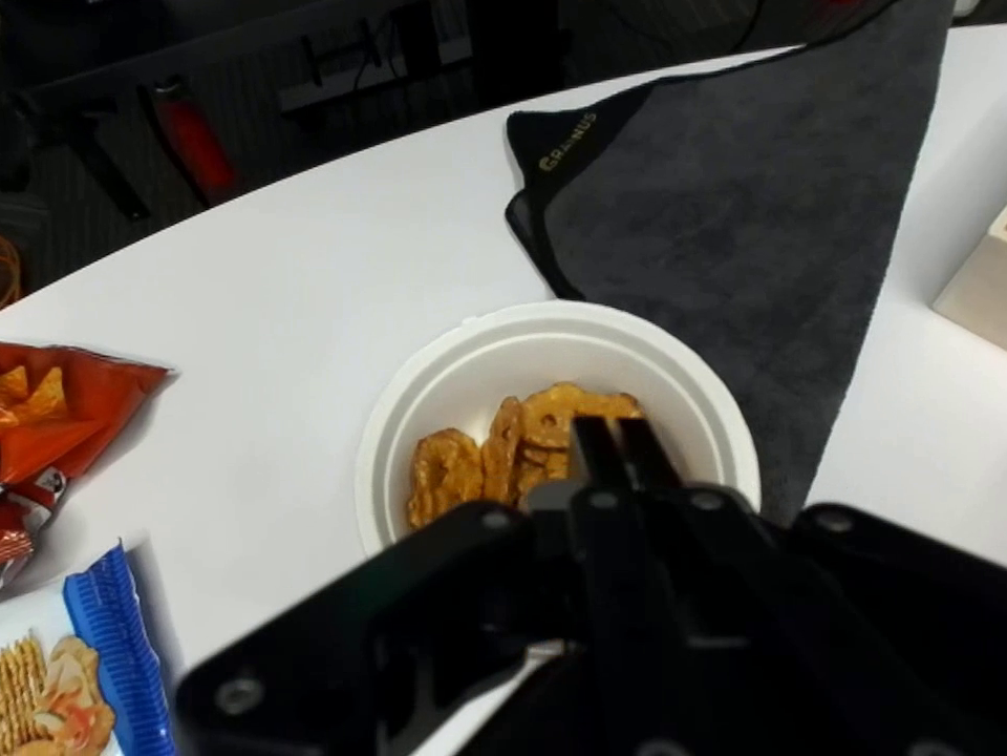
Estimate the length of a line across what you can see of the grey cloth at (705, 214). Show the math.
Physical size ≈ 19.9 cm
Opposite edges: (517, 160), (885, 266)
Size in the image = √((885 - 517)² + (266 - 160)²) = 383 px
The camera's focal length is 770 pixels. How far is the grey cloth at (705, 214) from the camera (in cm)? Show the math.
Distance from the camera = focal length × physical size / size in the image = 770 × 19.9 / 383 = 40.0 cm
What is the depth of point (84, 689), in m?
0.316
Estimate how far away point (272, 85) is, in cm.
162.7
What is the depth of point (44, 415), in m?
0.382
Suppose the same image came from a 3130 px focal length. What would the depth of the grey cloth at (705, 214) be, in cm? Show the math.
Distance from the camera = focal length × physical size / size in the image = 3130 × 19.9 / 383 = 162.6 cm
